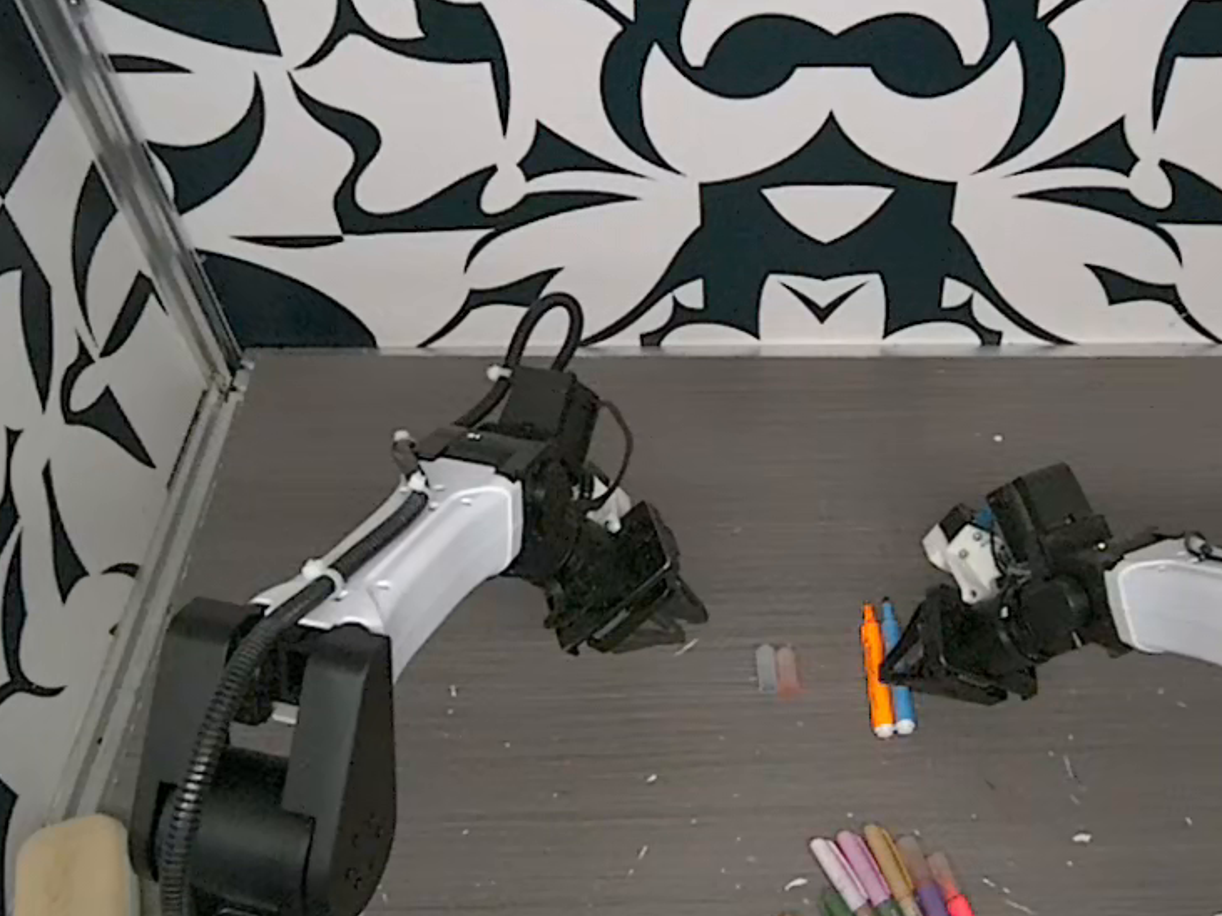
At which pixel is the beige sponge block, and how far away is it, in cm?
(74, 890), 86.0 cm
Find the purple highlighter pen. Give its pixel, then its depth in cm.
(933, 888), 88.9 cm
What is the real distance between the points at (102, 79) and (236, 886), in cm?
77.6
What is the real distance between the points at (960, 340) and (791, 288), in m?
0.182
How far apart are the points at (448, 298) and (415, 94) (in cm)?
21.8
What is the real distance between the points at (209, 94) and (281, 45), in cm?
8.3
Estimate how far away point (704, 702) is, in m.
0.991
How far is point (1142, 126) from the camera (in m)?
1.099
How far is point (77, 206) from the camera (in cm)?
104.2
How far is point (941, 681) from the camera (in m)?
0.916
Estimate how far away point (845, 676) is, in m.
0.993
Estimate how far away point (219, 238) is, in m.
1.167
